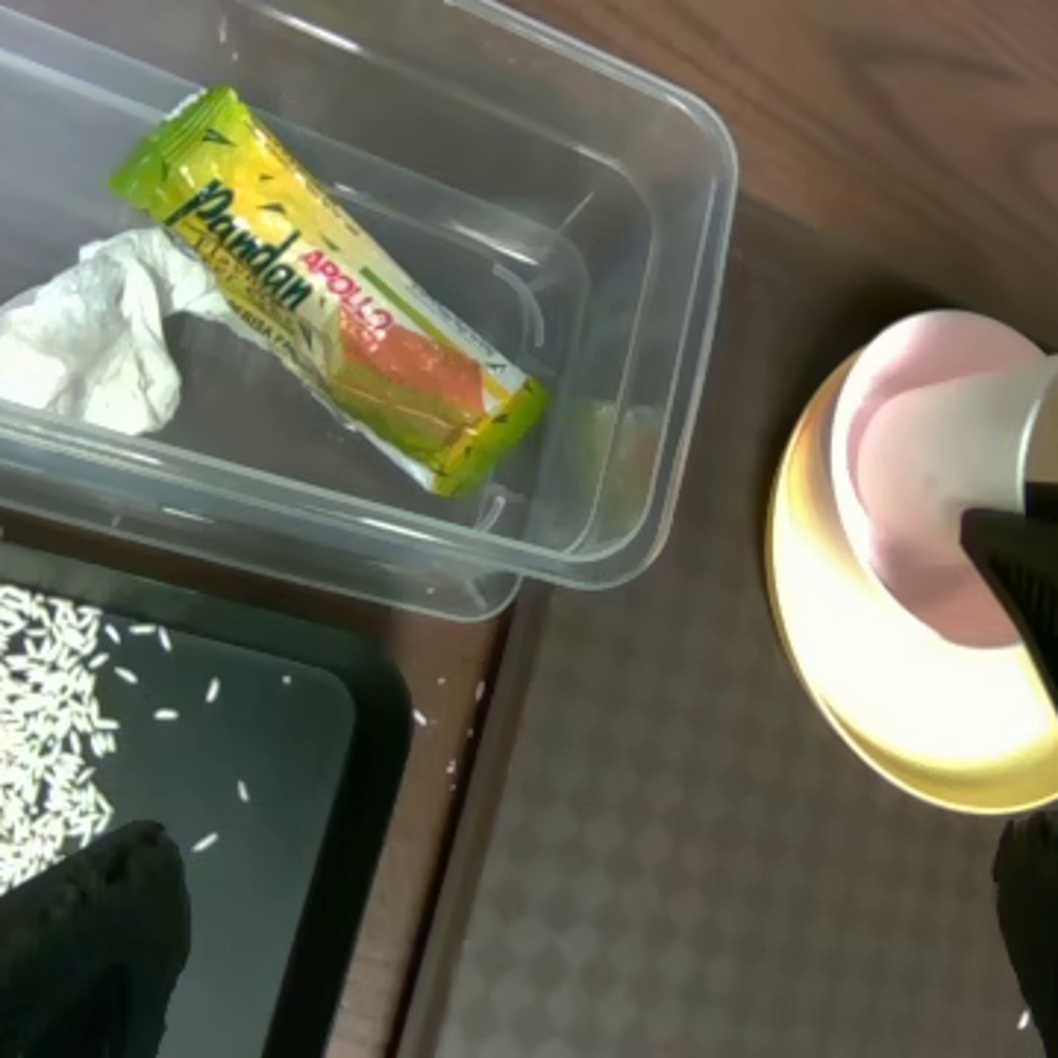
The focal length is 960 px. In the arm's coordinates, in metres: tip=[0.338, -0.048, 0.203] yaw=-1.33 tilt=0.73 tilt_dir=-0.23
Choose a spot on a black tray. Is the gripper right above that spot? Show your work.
Black tray: at (301, 733)
Where the gripper would land: (318, 757)
Offset right in the picture: about -0.006 m
Offset up in the picture: about 0.007 m
Picture right, in the arm's axes = (cos(yaw), sin(yaw)) = (cos(-1.33), sin(-1.33)) = (0.238, -0.971)
Picture up, in the arm's axes = (-sin(yaw), cos(yaw)) = (0.971, 0.238)
Move = offset right * picture right + offset up * picture up = -0.006 * (0.238, -0.971) + 0.007 * (0.971, 0.238) = (0.005, 0.007) m
New position = tip + move = (0.338, -0.048) + (0.005, 0.007) = (0.343, -0.041) m
Distance to move = sqrt(0.005^2 + 0.007^2) = 0.009 m
Lined up (within 0.02 m)? 0.009 < 0.02, so yes
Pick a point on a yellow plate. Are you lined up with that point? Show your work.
Yellow plate: at (941, 709)
Where the gripper would land: (318, 757)
Offset right in the picture: about 0.232 m
Offset up in the picture: about 0.016 m
Picture right, in the arm's axes = (cos(yaw), sin(yaw)) = (cos(-1.33), sin(-1.33)) = (0.238, -0.971)
Picture up, in the arm's axes = (-sin(yaw), cos(yaw)) = (0.971, 0.238)
Move = offset right * picture right + offset up * picture up = 0.232 * (0.238, -0.971) + 0.016 * (0.971, 0.238) = (0.071, -0.221) m
New position = tip + move = (0.338, -0.048) + (0.071, -0.221) = (0.409, -0.269) m
Distance to move = sqrt(0.071^2 + (-0.221)^2) = 0.232 m
Lined up (within 0.02 m)? 0.232 >= 0.02, so no
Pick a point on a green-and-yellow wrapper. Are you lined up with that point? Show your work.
Green-and-yellow wrapper: at (333, 307)
Where the gripper would land: (318, 757)
Offset right in the picture: about -0.006 m
Offset up in the picture: about 0.134 m
Picture right, in the arm's axes = (cos(yaw), sin(yaw)) = (cos(-1.33), sin(-1.33)) = (0.238, -0.971)
Picture up, in the arm's axes = (-sin(yaw), cos(yaw)) = (0.971, 0.238)
Move = offset right * picture right + offset up * picture up = -0.006 * (0.238, -0.971) + 0.134 * (0.971, 0.238) = (0.129, 0.038) m
New position = tip + move = (0.338, -0.048) + (0.129, 0.038) = (0.467, -0.010) m
Distance to move = sqrt(0.129^2 + 0.038^2) = 0.134 m
Lined up (within 0.02 m)? 0.134 >= 0.02, so no
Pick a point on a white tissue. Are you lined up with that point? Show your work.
White tissue: at (72, 357)
Where the gripper would land: (318, 757)
Offset right in the picture: about -0.073 m
Offset up in the picture: about 0.103 m
Picture right, in the arm's axes = (cos(yaw), sin(yaw)) = (cos(-1.33), sin(-1.33)) = (0.238, -0.971)
Picture up, in the arm's axes = (-sin(yaw), cos(yaw)) = (0.971, 0.238)
Move = offset right * picture right + offset up * picture up = -0.073 * (0.238, -0.971) + 0.103 * (0.971, 0.238) = (0.083, 0.095) m
New position = tip + move = (0.338, -0.048) + (0.083, 0.095) = (0.421, 0.047) m
Distance to move = sqrt(0.083^2 + 0.095^2) = 0.126 m
Lined up (within 0.02 m)? 0.126 >= 0.02, so no
